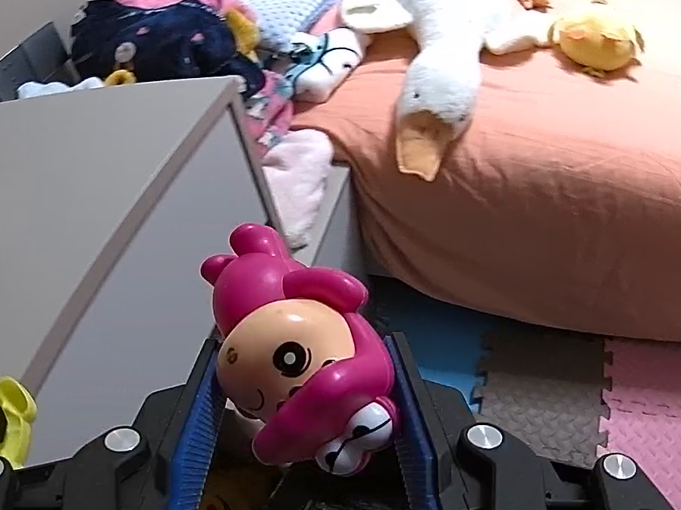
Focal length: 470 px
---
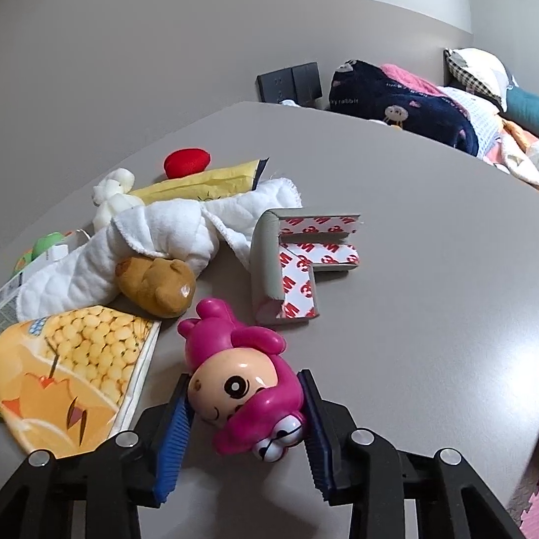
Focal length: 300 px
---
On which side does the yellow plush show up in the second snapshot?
Left.
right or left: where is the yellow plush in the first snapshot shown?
Right.
